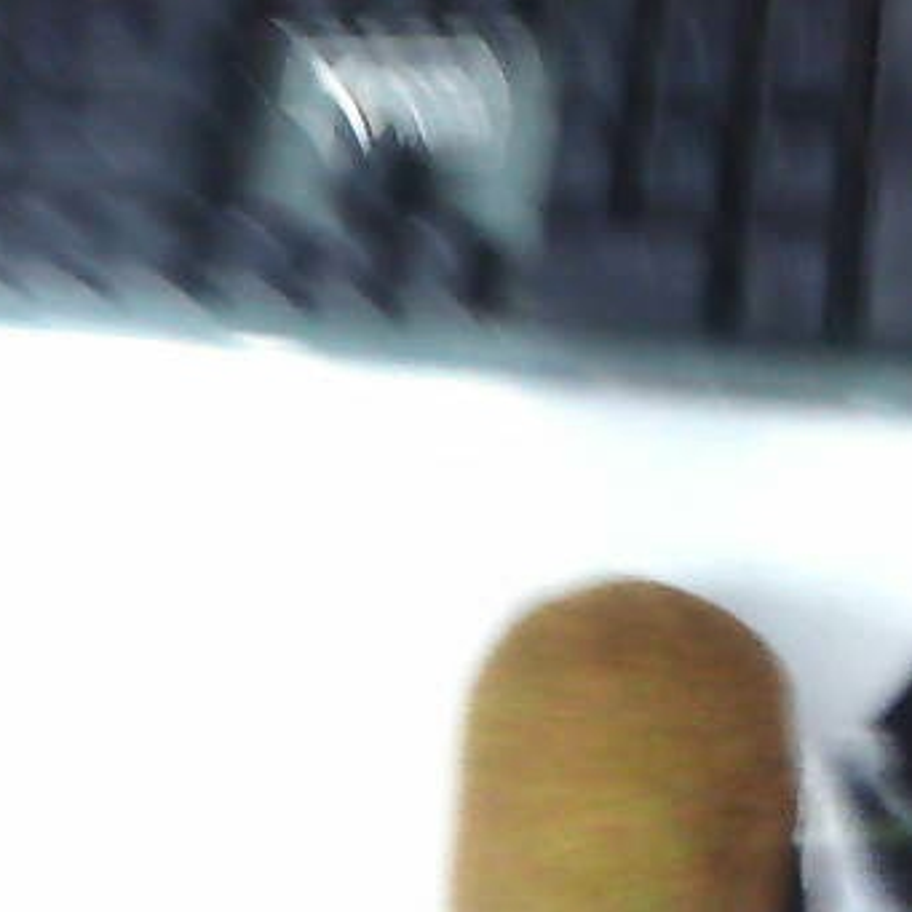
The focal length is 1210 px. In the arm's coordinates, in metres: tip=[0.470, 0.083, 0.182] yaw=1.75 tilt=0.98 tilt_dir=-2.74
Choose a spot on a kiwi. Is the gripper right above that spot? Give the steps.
Kiwi: pixel (624, 758)
Where the gripper would land: (584, 790)
Gap right in the image: about 0.006 m
Gap up in the image: about 0.005 m
Image right, in the arm's axes = (cos(yaw), sin(yaw)) = (cos(1.75), sin(1.75)) = (-0.178, 0.984)
Image up, in the arm's axes = (-sin(yaw), cos(yaw)) = (-0.984, -0.178)
Move = gap right * image right + gap up * image up = 0.006 * (-0.178, 0.984) + 0.005 * (-0.984, -0.178) = (-0.006, 0.005) m
New position = tip + move = (0.470, 0.083) + (-0.006, 0.005) = (0.464, 0.088) m
Distance to move = sqrt((-0.006)^2 + 0.005^2) = 0.008 m
Lined up (within 0.02 m)? 0.008 < 0.02, so yes
